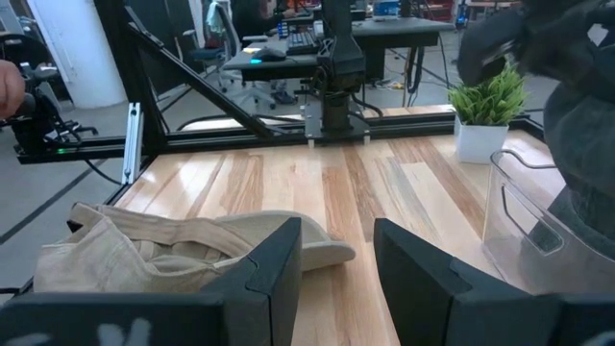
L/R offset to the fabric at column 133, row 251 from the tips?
Left 145 mm
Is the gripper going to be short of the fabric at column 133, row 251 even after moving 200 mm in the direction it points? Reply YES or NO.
NO
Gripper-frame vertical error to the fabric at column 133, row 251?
Down 83 mm
